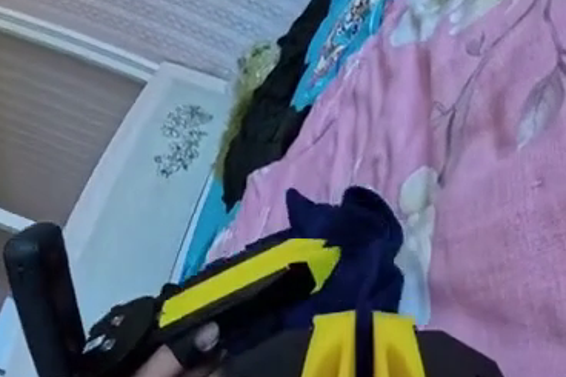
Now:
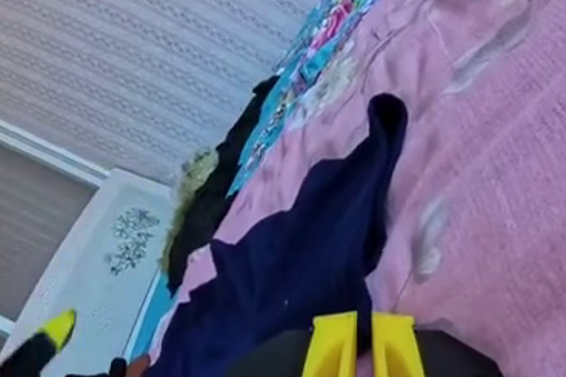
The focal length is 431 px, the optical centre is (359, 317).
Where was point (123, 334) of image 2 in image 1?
[174, 244]
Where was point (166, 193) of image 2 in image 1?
[222, 88]
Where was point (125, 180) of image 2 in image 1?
[176, 74]
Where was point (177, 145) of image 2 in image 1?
[232, 36]
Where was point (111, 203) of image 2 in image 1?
[161, 100]
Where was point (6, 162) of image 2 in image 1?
[47, 62]
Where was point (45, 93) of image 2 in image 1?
out of view
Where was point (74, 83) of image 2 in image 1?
out of view
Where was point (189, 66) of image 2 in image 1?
out of view
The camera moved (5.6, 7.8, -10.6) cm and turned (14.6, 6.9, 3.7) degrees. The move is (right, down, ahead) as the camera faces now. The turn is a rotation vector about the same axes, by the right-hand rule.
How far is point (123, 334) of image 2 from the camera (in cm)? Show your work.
In image 1: (174, 244)
Lens distortion: too large to triangulate
Depth by eye ≈ 157.3 cm
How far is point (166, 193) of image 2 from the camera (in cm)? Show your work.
In image 1: (222, 88)
Lens distortion: too large to triangulate
Depth by eye ≈ 202.5 cm
